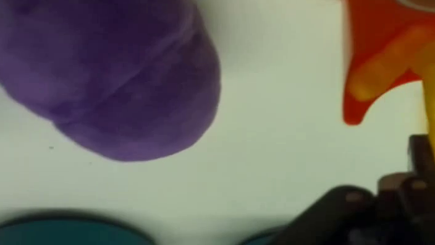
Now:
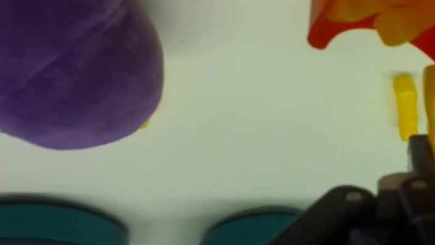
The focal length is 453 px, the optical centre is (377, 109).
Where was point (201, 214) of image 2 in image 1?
[227, 231]
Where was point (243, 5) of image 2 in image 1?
[293, 26]
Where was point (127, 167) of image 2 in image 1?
[165, 184]
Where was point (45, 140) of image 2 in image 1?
[114, 152]
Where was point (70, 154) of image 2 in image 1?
[113, 169]
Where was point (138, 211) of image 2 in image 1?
[168, 228]
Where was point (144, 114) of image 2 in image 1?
[202, 127]
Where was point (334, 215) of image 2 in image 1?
on the gripper
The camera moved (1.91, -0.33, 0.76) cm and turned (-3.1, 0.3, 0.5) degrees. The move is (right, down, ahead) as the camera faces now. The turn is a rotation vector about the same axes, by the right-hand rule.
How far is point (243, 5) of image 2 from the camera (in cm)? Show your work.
Same point in image 1: (293, 26)
Lens distortion: small
Without the rotation = (293, 26) rotated by (3.1, -0.3, -0.5) degrees = (289, 1)
Shift in x = 289 − 243 = 46 px
Pixels from centre = 289 − 377 = -88 px
Depth = (focal length × move right − pixels from centre × move ahead) ÷ shift = (453 × 1.91 − (-88) × 0.76) ÷ 46 = (865.23 − (-66.88)) ÷ 46 = 932.11 ÷ 46 = 20.3 cm
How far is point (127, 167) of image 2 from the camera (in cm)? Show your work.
Same point in image 1: (165, 184)
Lens distortion: small
Without the rotation = (165, 184) rotated by (3.1, -0.3, -0.5) degrees = (164, 161)
Shift in x = 164 − 127 = 37 px
Pixels from centre = 164 − 377 = -213 px
Depth = (focal length × move right − pixels from centre × move ahead) ÷ shift = (453 × 1.91 − (-213) × 0.76) ÷ 37 = (865.23 − (-161.88)) ÷ 37 = 1027.11 ÷ 37 = 27.8 cm
